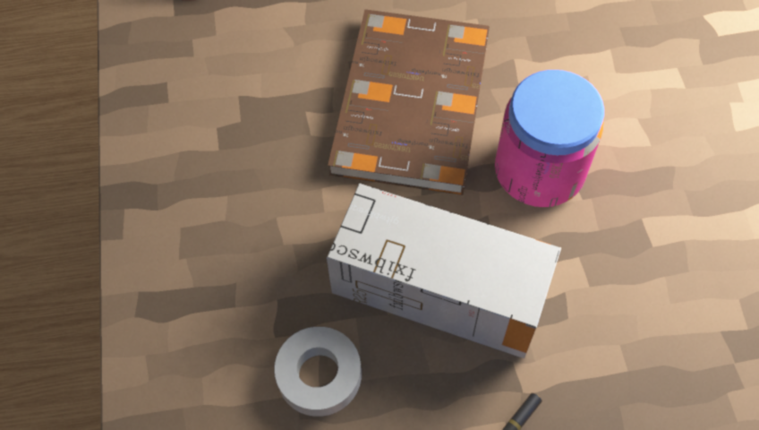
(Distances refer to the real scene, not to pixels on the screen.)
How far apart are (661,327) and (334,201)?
0.287 m

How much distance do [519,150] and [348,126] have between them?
0.162m

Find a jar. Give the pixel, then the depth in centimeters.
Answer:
(549, 137), 70.8 centimeters

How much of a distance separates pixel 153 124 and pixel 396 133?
219 mm

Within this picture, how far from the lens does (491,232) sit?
70.4 cm

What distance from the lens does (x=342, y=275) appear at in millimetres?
716

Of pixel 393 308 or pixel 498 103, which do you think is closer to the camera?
pixel 393 308

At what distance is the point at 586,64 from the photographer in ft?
2.816

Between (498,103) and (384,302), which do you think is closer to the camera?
(384,302)

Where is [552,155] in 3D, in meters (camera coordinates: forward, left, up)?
(0.719, -0.133, 0.046)

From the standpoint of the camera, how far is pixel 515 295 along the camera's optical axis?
2.231 feet

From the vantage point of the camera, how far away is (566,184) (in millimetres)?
755

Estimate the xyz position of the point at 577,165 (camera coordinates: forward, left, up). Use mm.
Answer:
(731, -155, 39)

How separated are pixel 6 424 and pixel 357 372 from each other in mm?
1194

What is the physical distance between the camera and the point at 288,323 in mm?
746

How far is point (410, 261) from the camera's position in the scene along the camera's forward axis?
694 millimetres

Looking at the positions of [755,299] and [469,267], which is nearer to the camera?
[469,267]

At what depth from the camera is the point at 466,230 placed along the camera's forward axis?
705 mm
